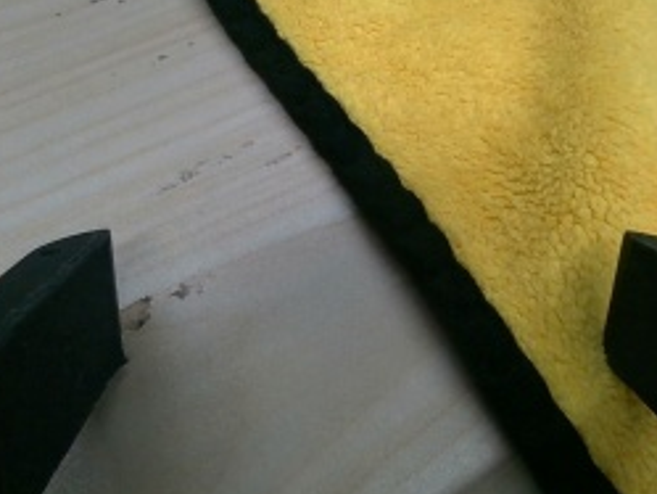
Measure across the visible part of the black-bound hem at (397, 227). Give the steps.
Real size ~ 1.1 cm
Opposite edges: (380, 239), (424, 209)
Apparent size = sqrt((424 - 380)**2 + (239 - 209)**2) = 53 px
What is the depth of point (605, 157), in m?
0.122
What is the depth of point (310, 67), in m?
0.133
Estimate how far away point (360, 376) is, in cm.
10.0
